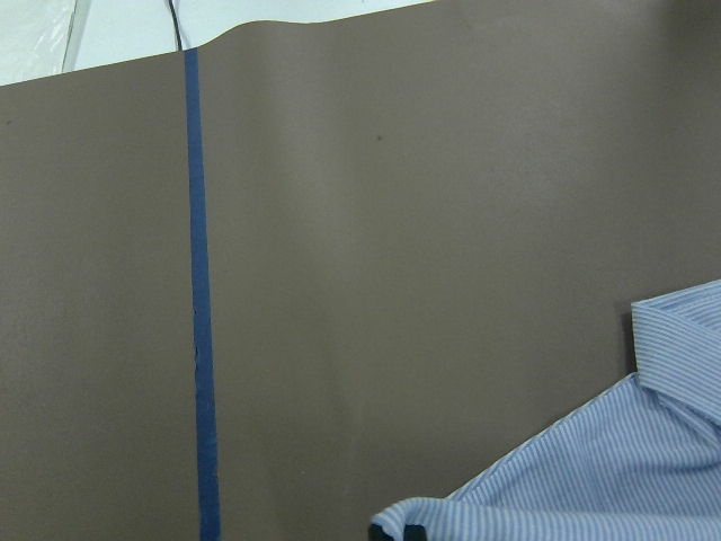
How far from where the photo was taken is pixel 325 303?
29.2 centimetres

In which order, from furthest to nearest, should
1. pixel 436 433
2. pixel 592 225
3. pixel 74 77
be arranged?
pixel 74 77
pixel 592 225
pixel 436 433

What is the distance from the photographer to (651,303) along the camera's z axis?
27.7 cm

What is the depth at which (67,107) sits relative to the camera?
0.374 metres

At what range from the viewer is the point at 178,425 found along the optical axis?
270 mm

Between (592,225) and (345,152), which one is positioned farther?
(345,152)

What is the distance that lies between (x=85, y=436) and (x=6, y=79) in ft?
1.481

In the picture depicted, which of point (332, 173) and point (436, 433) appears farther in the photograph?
point (332, 173)

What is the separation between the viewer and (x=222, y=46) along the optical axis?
383mm

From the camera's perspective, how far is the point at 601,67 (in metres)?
0.350

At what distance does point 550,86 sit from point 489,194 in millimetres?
96

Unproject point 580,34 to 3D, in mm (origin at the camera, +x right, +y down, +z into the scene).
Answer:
(153, -166, 364)

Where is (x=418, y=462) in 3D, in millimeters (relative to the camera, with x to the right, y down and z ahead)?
(28, 91, 252)

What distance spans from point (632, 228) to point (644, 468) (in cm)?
13.1

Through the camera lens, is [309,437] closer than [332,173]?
Yes

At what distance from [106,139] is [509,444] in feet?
1.048

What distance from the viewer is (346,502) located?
248 millimetres

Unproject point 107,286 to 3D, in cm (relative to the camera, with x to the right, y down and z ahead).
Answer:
(-14.9, 0.8, 30.8)

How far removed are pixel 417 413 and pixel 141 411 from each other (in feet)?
0.472

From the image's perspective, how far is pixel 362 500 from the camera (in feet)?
0.812

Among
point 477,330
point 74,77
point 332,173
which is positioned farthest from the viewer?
point 74,77

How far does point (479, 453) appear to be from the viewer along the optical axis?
9.92 inches

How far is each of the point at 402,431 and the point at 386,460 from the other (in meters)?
0.016
